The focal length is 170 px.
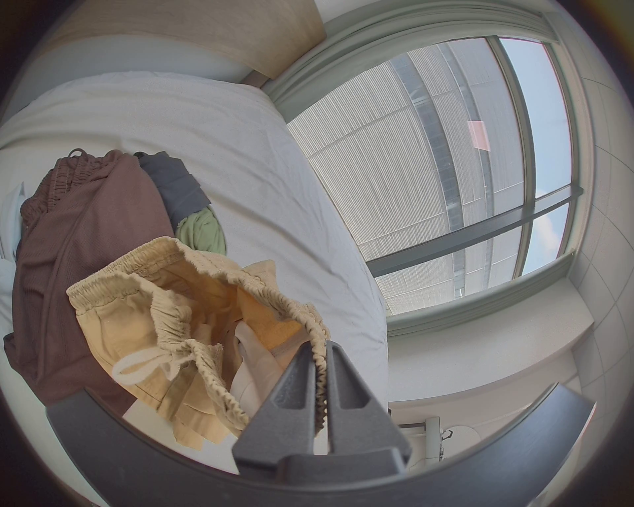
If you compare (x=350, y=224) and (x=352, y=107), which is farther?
(x=350, y=224)

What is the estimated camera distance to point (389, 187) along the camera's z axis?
112.2cm

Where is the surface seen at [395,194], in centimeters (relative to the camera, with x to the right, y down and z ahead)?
(57.3, -43.2, 114.0)

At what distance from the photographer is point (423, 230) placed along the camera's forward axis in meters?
1.267

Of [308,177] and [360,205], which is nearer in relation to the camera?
[308,177]

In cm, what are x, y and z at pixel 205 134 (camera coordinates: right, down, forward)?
(-29.0, -31.2, 33.8)

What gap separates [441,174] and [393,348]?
1.893 m

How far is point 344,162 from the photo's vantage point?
107.3cm

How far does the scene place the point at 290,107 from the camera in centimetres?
79.2

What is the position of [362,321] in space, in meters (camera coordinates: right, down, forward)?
(0.254, 0.376, 0.889)

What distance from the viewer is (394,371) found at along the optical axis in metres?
1.596

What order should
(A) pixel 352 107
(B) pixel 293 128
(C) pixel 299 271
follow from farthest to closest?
(B) pixel 293 128
(A) pixel 352 107
(C) pixel 299 271

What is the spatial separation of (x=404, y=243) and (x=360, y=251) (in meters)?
0.392

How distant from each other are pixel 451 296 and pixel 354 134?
1.816 metres

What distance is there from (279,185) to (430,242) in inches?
52.87

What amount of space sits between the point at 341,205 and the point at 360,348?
3.236 feet

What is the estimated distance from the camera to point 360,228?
53.68 inches

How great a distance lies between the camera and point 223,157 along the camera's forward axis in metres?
0.379

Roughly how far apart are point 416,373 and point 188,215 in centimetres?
224.0

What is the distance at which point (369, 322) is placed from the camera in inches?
38.79

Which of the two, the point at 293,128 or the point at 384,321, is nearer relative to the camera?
the point at 293,128

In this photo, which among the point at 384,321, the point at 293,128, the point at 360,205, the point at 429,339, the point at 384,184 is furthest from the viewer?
the point at 429,339

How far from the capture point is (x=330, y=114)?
88.4cm
